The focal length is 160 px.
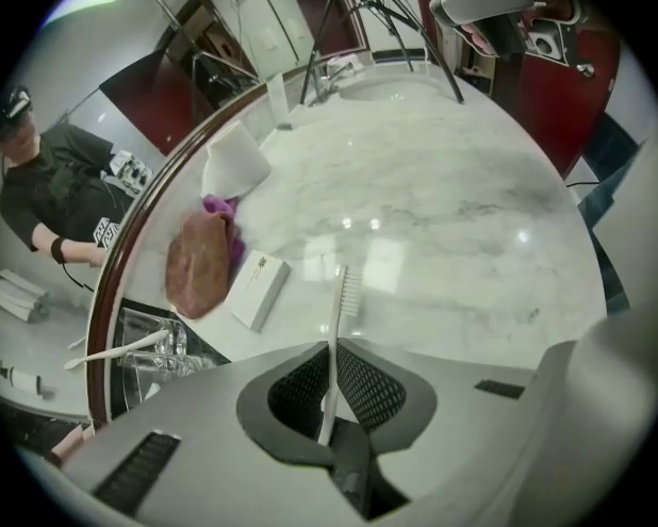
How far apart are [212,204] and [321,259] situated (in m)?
0.178

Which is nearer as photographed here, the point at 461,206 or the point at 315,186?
the point at 461,206

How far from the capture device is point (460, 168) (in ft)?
0.436

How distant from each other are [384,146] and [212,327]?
1.087 feet

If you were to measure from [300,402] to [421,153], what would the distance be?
0.261 m

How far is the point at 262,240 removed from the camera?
194mm

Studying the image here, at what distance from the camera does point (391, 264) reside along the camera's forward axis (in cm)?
12.6

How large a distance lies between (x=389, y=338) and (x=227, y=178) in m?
0.313

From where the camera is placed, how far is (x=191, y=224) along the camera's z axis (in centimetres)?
19.0

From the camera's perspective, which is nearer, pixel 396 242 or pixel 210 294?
pixel 396 242

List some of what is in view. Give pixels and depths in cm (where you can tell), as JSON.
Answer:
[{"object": "marble counter", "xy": [462, 224], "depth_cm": 11.4}, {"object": "white toothbrush", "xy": [345, 293]}]

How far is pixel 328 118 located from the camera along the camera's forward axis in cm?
29.9

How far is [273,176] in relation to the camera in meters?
0.255

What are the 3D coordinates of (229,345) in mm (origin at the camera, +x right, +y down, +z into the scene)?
(-109, 91, 149)

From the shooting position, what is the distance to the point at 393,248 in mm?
130

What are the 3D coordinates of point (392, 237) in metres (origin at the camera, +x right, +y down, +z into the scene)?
(0.055, -0.022, 0.134)

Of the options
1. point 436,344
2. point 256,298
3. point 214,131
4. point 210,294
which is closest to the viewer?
point 436,344

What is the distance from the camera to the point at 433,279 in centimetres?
10.9
